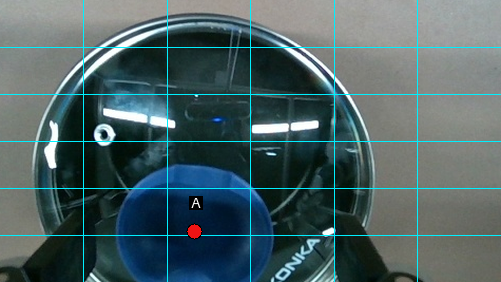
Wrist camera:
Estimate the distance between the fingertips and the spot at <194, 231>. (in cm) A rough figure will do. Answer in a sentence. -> I estimate 1 cm.
